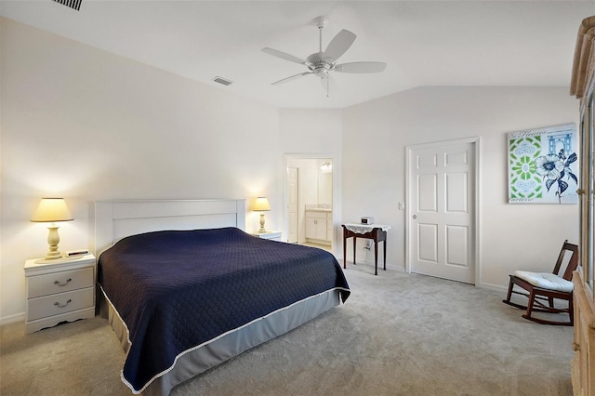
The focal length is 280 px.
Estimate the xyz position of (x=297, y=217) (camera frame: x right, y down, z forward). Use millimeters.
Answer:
(12, 512, 7230)

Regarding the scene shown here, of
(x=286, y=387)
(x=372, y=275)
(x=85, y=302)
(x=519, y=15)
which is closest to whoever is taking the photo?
(x=286, y=387)

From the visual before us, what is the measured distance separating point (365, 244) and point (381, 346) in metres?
2.83

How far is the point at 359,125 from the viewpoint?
5.02 m

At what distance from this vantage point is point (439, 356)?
210 centimetres

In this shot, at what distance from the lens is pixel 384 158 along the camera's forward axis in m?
4.72

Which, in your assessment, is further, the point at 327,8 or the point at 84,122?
the point at 84,122

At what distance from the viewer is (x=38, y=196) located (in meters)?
2.80

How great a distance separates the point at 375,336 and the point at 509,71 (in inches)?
121

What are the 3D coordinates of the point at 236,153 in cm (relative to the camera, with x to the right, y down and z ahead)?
(-98, -71, 455)

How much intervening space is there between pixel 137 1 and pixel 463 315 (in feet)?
13.6

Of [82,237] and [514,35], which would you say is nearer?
[514,35]

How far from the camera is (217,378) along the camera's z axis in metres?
1.85

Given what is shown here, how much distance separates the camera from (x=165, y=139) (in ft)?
12.3

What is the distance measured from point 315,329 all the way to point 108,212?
8.42 feet

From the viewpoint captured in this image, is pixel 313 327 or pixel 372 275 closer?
pixel 313 327

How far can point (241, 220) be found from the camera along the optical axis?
443cm

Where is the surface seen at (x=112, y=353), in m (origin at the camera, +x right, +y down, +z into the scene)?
(-1.40, 1.18, 2.13)

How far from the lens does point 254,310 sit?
2146 millimetres

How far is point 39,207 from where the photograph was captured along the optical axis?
259cm

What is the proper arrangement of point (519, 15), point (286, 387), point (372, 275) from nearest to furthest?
point (286, 387)
point (519, 15)
point (372, 275)

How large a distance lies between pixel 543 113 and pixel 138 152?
4826 millimetres

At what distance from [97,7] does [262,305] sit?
2911 mm
